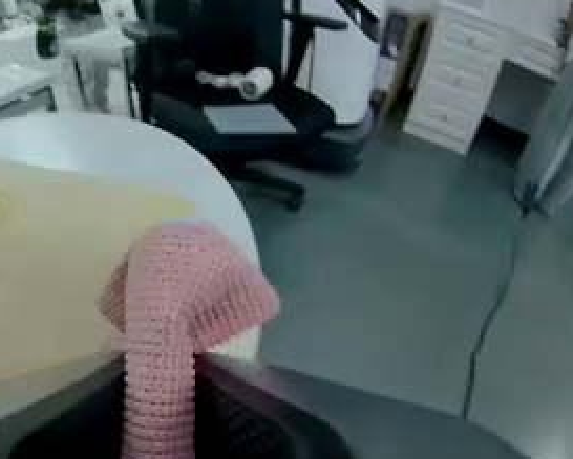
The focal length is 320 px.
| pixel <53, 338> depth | 0.13 meters. |
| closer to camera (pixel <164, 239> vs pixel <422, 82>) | Pixel <164, 239>. |
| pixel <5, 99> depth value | 0.76 meters. |
